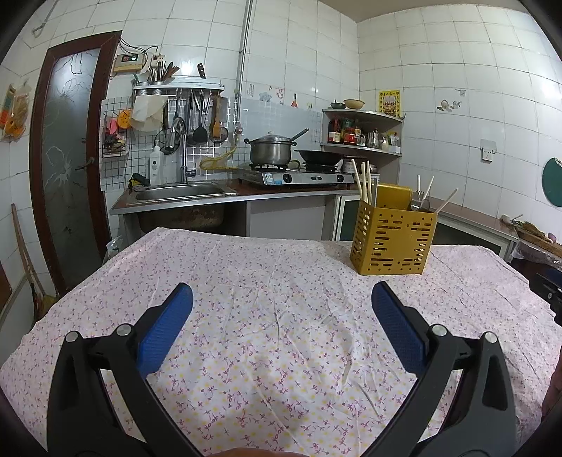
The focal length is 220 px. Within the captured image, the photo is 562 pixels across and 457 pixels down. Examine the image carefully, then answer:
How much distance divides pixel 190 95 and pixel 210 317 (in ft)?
4.281

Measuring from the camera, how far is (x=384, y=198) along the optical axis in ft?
1.336

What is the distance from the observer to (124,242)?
0.721 meters

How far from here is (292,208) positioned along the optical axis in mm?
1201

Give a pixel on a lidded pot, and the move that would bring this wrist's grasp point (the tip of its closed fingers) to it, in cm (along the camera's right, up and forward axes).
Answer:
(270, 151), offset (-5.7, 44.5, 103.8)

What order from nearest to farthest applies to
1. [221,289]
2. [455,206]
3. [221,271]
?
[221,289], [221,271], [455,206]

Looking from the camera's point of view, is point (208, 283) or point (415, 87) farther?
point (415, 87)

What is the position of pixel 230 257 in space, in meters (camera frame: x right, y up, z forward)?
(-0.097, -0.063, 0.411)

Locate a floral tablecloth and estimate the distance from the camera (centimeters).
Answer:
[281,334], 23.4 centimeters

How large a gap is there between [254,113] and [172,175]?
721 mm

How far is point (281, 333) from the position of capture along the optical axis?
0.236 m

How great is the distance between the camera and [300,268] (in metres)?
0.382

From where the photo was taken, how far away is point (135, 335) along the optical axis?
58 millimetres

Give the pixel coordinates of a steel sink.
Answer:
[182,191]

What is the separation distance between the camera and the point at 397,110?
159.9cm

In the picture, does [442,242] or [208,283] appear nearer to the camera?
[208,283]

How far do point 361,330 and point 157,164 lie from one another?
131.9 centimetres

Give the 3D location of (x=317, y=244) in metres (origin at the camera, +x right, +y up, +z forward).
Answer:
(0.082, -0.045, 0.484)

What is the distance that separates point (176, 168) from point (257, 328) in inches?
49.91

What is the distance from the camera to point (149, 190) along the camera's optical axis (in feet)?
3.321
